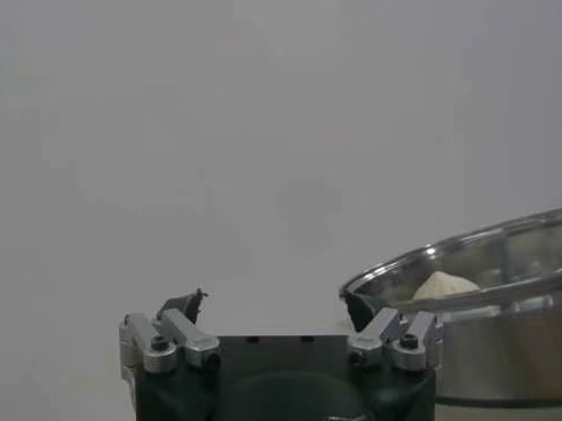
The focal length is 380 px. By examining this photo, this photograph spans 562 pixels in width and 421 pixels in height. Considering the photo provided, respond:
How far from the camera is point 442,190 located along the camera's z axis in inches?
28.99

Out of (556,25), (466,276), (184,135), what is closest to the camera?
(466,276)

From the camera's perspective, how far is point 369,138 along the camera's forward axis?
0.71 meters

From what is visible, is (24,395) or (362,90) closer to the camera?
(24,395)

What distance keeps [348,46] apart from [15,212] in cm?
64.6

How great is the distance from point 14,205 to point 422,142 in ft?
2.37

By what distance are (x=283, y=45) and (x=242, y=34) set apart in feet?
0.25

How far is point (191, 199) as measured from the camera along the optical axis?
62.1 cm

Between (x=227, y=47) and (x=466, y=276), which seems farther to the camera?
(x=227, y=47)

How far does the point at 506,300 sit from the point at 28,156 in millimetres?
646

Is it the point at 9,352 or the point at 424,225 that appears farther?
the point at 424,225

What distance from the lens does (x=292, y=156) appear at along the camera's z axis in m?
0.67

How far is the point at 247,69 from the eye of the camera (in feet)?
2.18

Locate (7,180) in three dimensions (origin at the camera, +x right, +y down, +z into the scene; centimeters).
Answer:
(-43.0, -4.8, 55.6)

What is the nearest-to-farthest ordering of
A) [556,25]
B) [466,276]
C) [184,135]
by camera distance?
[466,276] → [184,135] → [556,25]

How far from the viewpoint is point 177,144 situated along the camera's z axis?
2.040ft

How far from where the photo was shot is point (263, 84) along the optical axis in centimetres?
66.9

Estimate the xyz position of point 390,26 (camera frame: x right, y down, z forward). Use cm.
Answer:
(21.2, -35.7, 74.7)

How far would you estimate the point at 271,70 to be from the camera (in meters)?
0.68

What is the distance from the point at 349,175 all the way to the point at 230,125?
0.760 feet

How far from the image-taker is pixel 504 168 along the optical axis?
2.540 feet

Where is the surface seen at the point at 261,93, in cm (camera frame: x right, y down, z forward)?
(-3.6, -20.7, 66.6)

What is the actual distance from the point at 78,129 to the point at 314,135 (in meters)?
0.40
